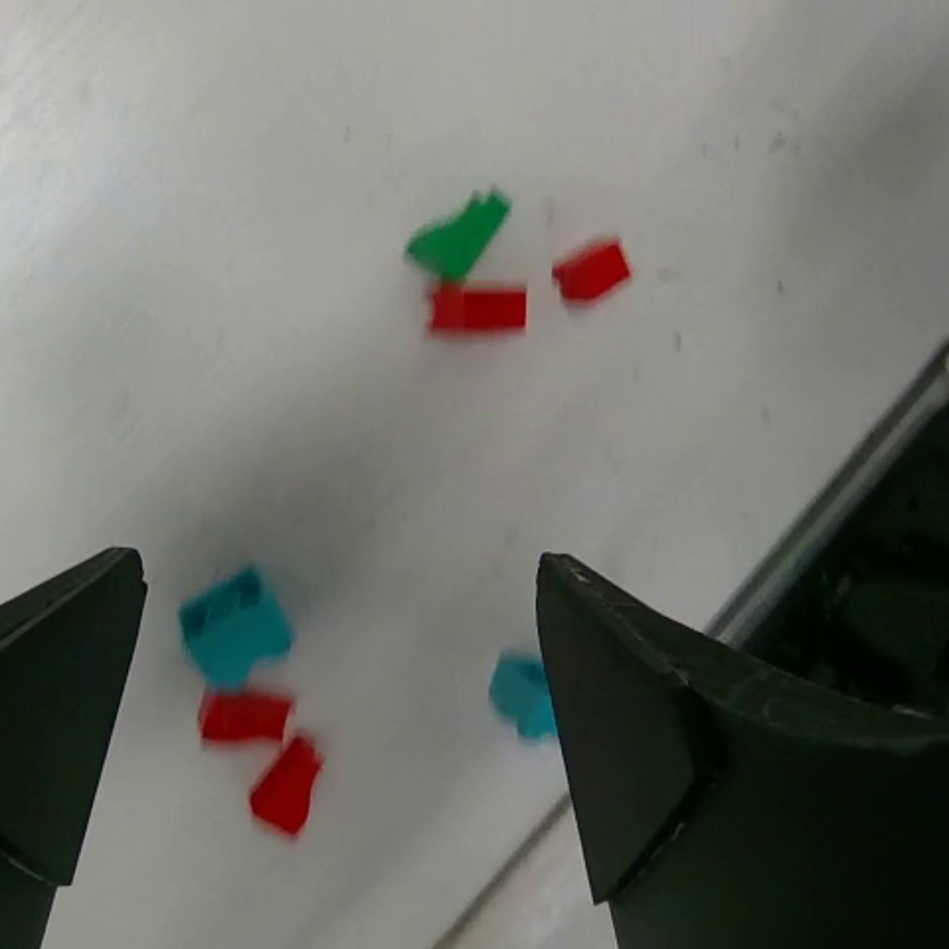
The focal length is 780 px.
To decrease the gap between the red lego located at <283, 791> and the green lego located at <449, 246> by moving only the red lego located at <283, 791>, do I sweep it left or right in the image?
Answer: Right
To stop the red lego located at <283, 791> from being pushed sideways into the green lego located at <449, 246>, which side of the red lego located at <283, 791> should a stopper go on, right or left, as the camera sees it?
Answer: Right
